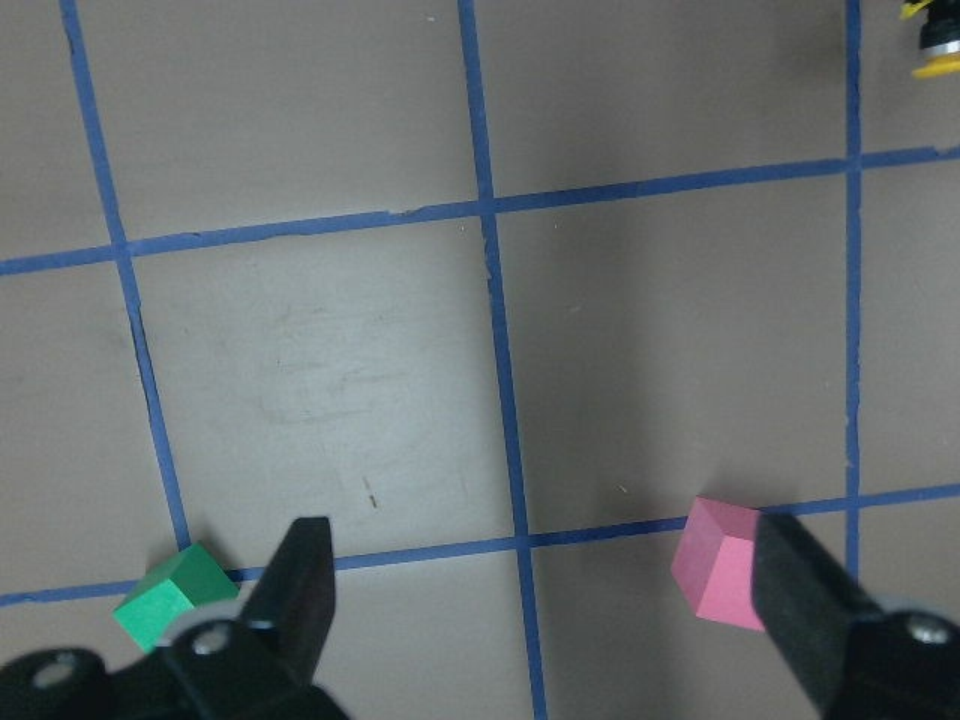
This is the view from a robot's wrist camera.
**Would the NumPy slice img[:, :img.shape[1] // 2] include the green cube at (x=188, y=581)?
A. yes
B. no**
A

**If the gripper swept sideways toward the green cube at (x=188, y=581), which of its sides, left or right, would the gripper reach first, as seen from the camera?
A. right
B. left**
A

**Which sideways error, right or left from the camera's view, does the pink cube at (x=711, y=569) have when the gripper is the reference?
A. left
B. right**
B

